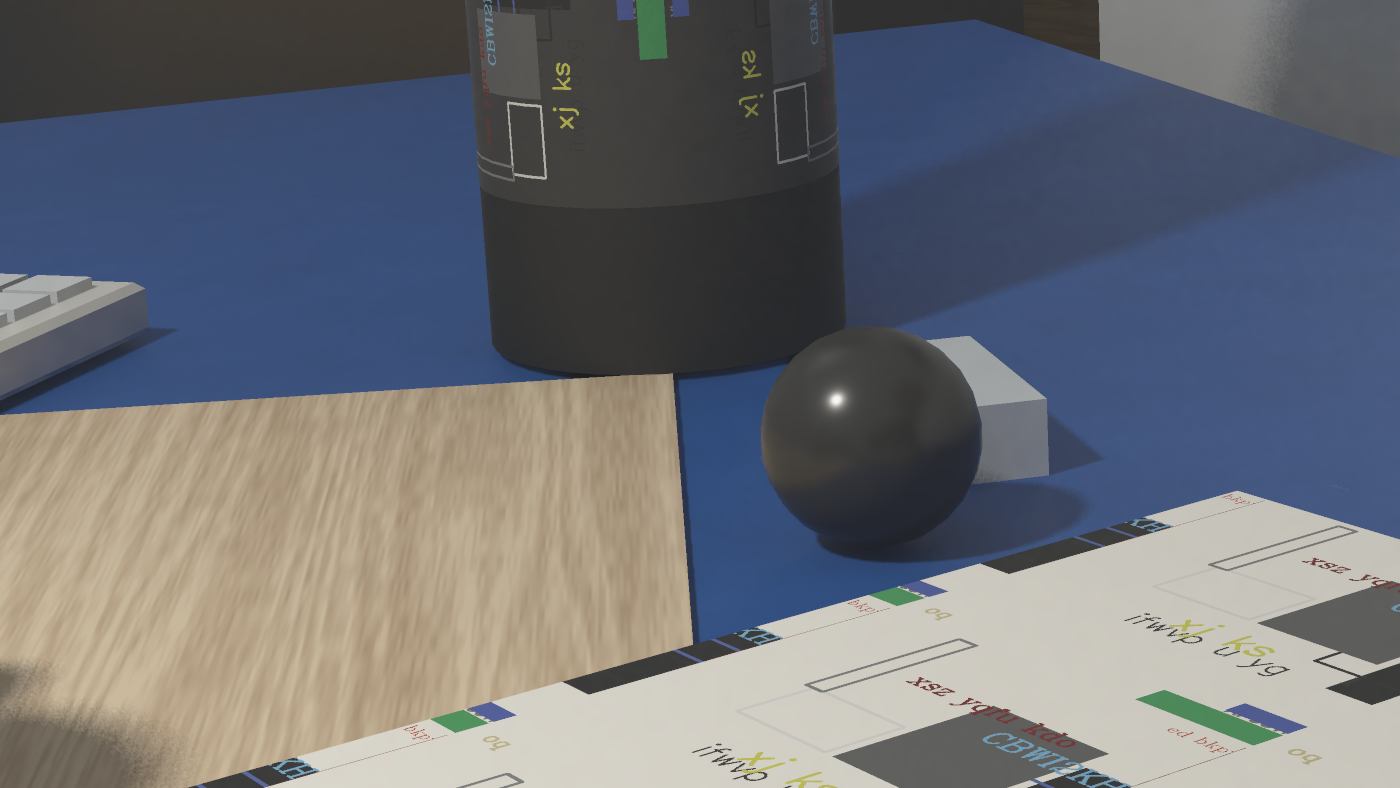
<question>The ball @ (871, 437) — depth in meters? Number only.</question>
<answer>0.592</answer>
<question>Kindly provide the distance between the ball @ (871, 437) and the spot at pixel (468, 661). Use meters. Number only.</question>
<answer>0.088</answer>
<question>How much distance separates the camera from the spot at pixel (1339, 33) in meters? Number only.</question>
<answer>1.095</answer>
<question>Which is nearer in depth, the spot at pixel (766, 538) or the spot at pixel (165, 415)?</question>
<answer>spot at pixel (766, 538)</answer>
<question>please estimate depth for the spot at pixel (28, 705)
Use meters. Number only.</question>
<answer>0.552</answer>
